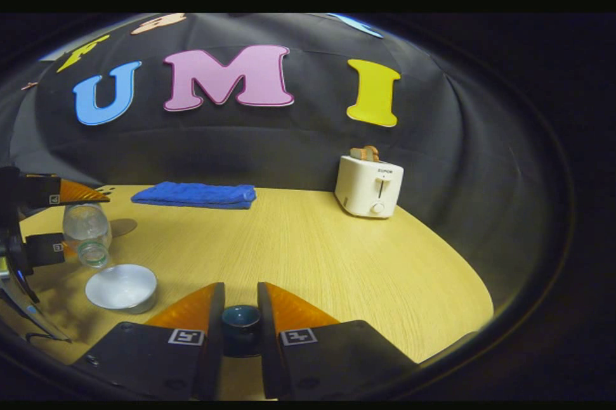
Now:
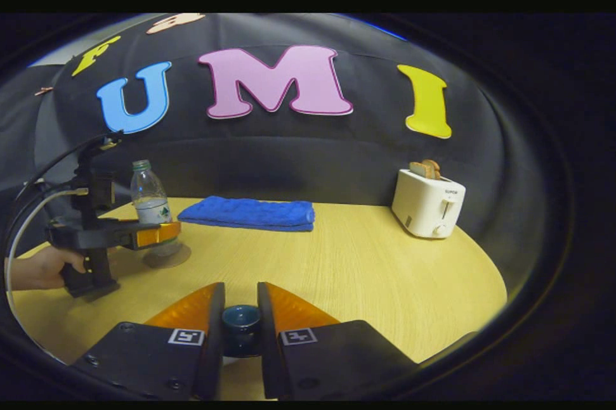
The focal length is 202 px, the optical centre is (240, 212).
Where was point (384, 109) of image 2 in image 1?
[327, 100]
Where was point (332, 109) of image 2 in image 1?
[273, 101]
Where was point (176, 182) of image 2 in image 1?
[134, 169]
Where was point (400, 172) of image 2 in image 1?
[342, 158]
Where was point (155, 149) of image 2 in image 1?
[117, 138]
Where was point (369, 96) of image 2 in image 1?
[313, 89]
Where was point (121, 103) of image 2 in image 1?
[92, 98]
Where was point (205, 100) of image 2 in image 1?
[164, 95]
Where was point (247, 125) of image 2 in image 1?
[197, 117]
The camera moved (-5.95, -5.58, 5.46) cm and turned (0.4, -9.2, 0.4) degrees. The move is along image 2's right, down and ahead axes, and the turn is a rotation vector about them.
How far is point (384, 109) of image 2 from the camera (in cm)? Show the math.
In image 1: (327, 100)
Lens distortion: too large to triangulate
Estimated depth ≈ 35.7 cm
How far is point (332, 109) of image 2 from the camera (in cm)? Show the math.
In image 1: (273, 101)
Lens distortion: too large to triangulate
Estimated depth ≈ 40.8 cm
